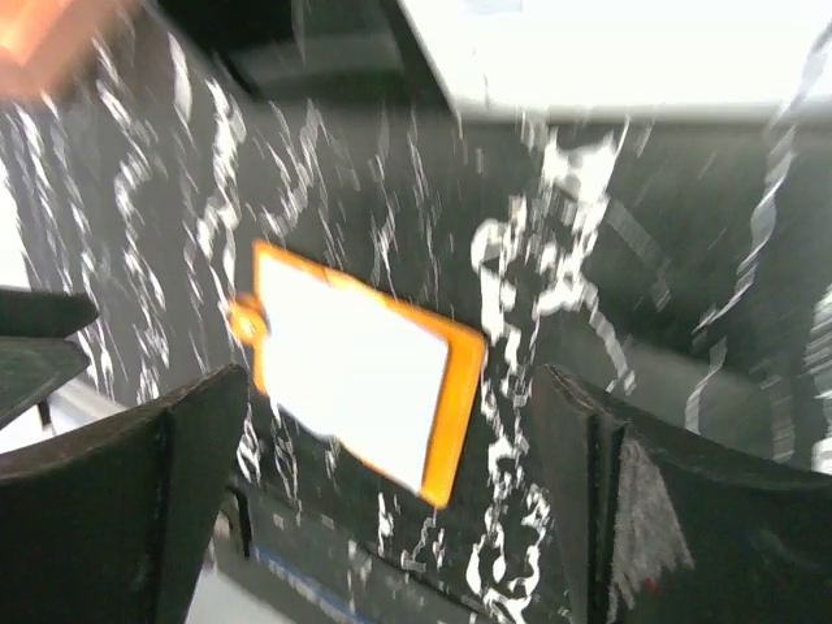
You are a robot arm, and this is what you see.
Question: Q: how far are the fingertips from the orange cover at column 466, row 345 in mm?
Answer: 96 millimeters.

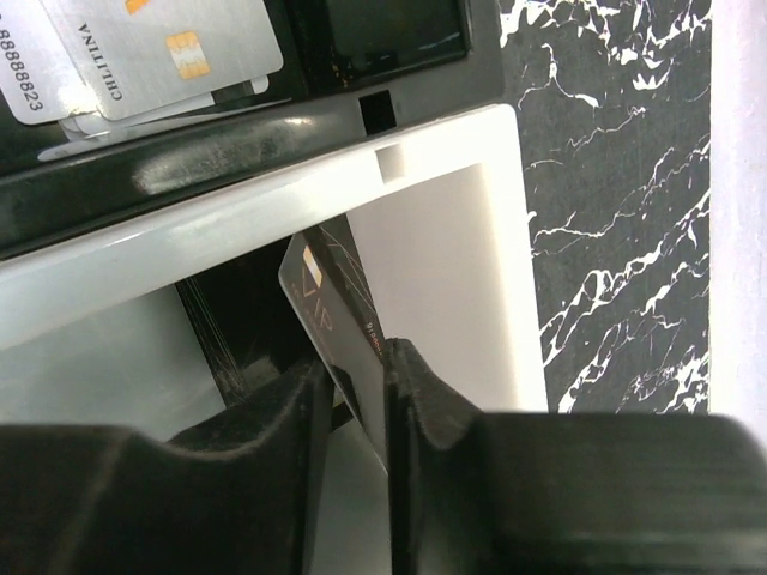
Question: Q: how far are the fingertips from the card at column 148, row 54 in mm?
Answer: 99 millimeters.

